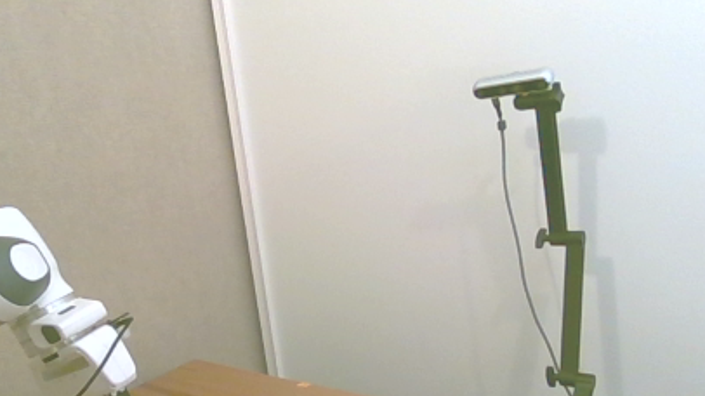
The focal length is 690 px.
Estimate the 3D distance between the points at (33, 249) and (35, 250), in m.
0.003
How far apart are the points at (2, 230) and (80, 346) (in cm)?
16.2
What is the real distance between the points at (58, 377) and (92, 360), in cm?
12.1
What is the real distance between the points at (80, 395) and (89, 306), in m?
0.123
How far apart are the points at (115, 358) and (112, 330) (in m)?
0.034
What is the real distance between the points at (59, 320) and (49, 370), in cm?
12.9
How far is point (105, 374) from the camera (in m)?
0.788
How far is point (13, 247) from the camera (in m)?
0.752
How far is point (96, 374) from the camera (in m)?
0.805
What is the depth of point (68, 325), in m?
0.786
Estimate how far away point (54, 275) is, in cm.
84.4
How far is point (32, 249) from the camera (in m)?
0.785
